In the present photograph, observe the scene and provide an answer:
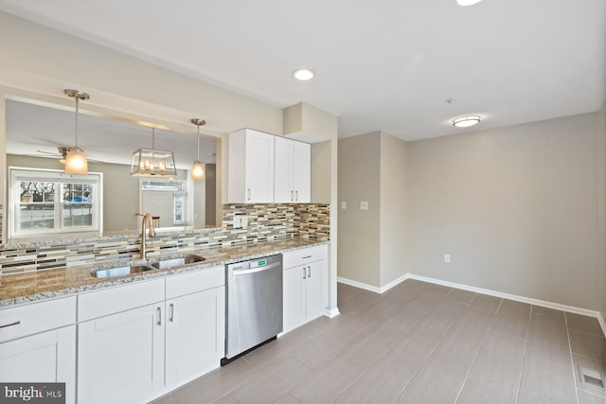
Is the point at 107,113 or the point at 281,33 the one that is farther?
the point at 107,113

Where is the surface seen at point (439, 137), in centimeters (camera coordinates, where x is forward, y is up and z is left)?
(431, 105, -222)

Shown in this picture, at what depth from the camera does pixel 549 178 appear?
3422mm

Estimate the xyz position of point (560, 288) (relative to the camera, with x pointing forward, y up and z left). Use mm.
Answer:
(3363, -1092, -3257)

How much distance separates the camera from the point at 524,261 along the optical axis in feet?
11.8

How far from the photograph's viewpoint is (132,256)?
2.28m

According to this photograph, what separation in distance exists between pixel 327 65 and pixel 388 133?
2.31 meters

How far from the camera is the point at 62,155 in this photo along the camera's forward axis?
8.34 ft

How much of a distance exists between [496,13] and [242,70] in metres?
1.77

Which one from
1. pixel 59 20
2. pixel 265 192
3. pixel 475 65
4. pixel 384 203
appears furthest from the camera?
pixel 384 203

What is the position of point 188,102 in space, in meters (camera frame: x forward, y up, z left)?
(2.29, 0.86, 0.99)

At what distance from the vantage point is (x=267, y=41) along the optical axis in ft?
5.97

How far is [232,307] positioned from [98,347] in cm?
91

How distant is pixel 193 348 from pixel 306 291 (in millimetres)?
1276

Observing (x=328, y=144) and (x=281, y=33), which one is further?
(x=328, y=144)

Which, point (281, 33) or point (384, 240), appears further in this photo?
point (384, 240)

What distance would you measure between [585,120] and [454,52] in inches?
103

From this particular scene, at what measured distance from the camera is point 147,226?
8.33 feet

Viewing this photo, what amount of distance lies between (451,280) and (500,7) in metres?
3.83

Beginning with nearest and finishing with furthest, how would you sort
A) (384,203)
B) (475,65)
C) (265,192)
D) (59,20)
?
(59,20) < (475,65) < (265,192) < (384,203)

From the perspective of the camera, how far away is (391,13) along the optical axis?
155 cm

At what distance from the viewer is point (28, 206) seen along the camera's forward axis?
2.33 m

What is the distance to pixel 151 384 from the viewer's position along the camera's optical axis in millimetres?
1805
